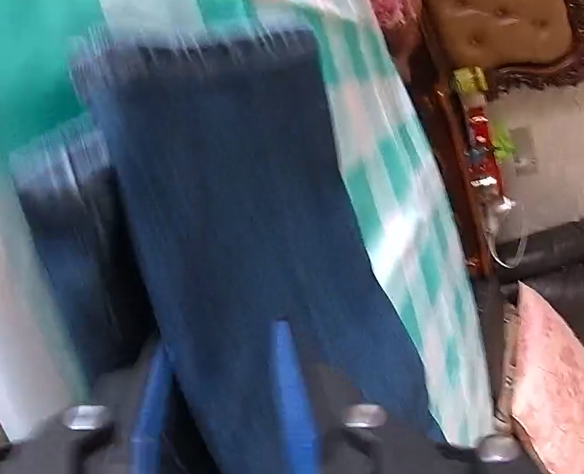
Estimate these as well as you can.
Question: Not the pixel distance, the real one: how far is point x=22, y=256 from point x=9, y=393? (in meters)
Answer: 0.031 metres

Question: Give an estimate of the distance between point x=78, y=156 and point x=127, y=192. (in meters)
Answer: 0.013 metres

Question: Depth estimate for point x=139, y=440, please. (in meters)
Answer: 0.066 metres

